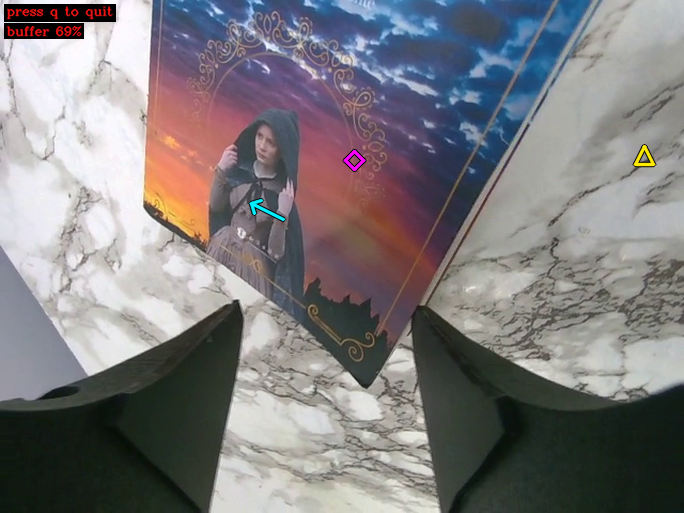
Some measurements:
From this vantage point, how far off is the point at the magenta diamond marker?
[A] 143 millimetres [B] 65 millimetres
A

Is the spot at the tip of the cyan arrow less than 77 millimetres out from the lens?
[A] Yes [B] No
B

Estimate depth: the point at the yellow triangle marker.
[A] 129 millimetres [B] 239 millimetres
A

